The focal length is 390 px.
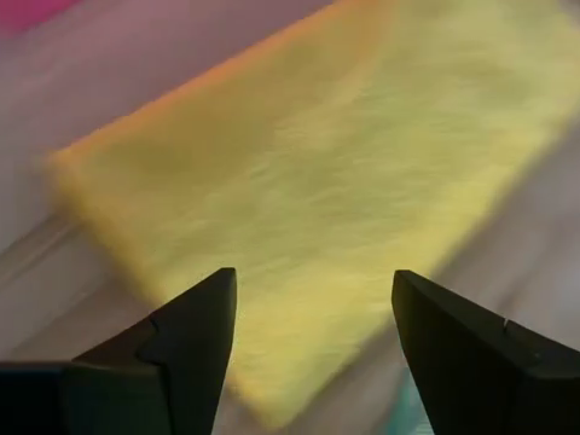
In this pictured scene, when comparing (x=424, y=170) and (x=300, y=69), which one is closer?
(x=300, y=69)

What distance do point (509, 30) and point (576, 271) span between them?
0.574 ft

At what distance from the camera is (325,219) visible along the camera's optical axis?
8.04 inches

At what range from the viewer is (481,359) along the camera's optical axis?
0.217 ft

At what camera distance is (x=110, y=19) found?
0.538 ft

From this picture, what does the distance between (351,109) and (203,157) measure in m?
0.08

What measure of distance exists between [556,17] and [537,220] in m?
0.14

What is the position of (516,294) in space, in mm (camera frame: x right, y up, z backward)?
(150, -51, -258)

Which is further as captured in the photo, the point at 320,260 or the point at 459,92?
the point at 459,92

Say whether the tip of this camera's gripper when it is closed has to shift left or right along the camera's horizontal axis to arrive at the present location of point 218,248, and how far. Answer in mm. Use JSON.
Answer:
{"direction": "left", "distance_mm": 43}

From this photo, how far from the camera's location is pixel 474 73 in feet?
0.79

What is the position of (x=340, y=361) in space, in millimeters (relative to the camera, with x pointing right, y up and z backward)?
(27, -78, -209)

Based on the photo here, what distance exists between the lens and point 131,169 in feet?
0.55

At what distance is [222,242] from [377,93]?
116 millimetres

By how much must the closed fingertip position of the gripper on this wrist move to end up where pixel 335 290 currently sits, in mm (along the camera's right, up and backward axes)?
(15, -19, -98)

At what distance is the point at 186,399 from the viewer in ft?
0.21

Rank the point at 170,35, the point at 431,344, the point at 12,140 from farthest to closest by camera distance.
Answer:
the point at 170,35
the point at 12,140
the point at 431,344

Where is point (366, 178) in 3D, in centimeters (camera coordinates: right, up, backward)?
(4.2, 2.1, -21.3)

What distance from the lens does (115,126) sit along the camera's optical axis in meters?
0.17

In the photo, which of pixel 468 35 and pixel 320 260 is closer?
pixel 320 260

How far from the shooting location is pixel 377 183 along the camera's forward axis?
216 mm

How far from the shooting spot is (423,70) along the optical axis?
22.6 centimetres

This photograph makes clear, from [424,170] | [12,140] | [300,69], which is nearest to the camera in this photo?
[12,140]

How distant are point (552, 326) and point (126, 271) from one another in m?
0.28

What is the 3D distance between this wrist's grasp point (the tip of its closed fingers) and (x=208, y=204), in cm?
9.0

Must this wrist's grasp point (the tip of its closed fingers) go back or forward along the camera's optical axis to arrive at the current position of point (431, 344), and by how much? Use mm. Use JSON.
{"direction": "back", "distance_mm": 27}

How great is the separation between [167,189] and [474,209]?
0.598 feet
